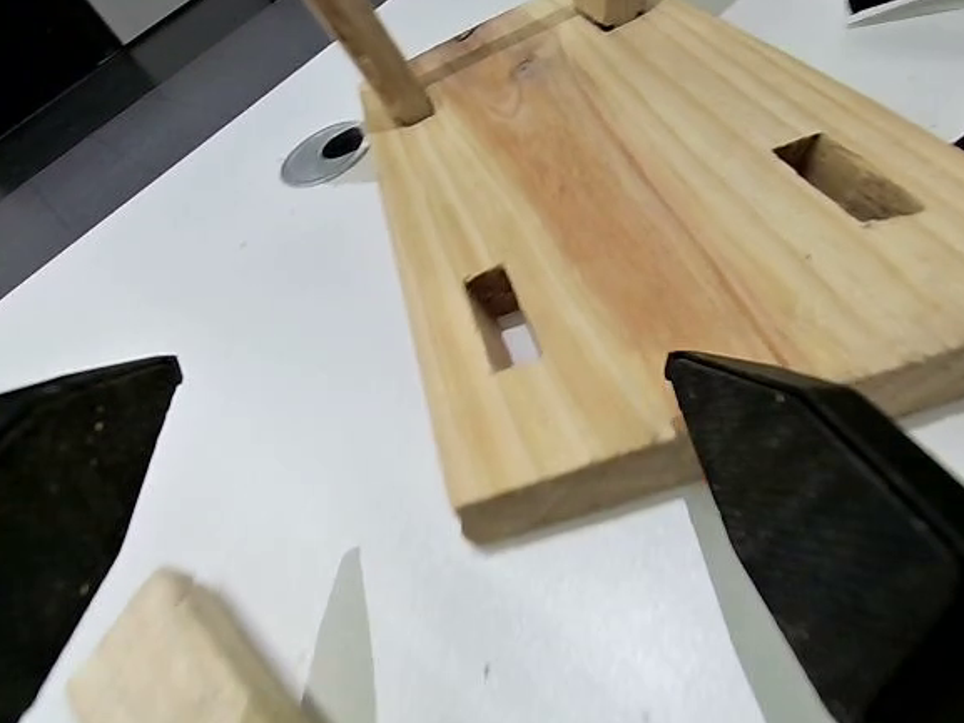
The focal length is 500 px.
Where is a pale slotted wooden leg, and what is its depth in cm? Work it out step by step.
Position in the image: (391, 79)
Opposite edges: (337, 34), (373, 10)
Span in pixels = sqrt((373 - 337)^2 + (34 - 10)^2) = 43 px
Real span: about 1.8 cm
Depth = focal length * real span / span in pixels = 500 * 1.8 / 43 = 20.9 cm
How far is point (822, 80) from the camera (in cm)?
16.7
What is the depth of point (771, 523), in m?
0.069
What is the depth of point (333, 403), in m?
0.190
